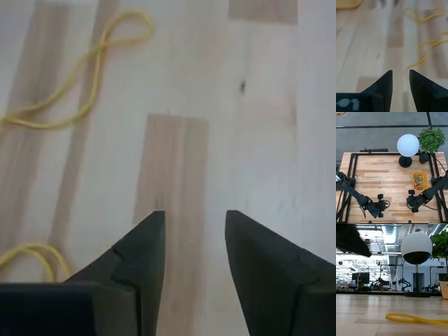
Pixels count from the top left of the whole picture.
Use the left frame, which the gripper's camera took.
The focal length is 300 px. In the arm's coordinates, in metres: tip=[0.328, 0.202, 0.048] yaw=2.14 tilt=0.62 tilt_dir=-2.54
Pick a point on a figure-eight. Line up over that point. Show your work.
Figure-eight: pixel (85, 111)
Going straight down, the gripper lands at: (188, 233)
Error right in the picture ~ -0.063 m
Error up in the picture ~ 0.074 m
Picture right, in the arm's axes = (cos(yaw), sin(yaw)) = (cos(2.14), sin(2.14)) = (-0.539, 0.842)
Picture up, in the arm's axes = (-sin(yaw), cos(yaw)) = (-0.842, -0.539)
Move = error right * picture right + error up * picture up = -0.063 * (-0.539, 0.842) + 0.074 * (-0.842, -0.539) = (-0.028, -0.093) m
Target = tip + move = (0.328, 0.202) + (-0.028, -0.093) = (0.300, 0.109) m
Length of the move = sqrt((-0.028)**2 + (-0.093)**2) = 0.097 m
Lined up to begin with (within 0.02 m)? 0.097 >= 0.02, so no
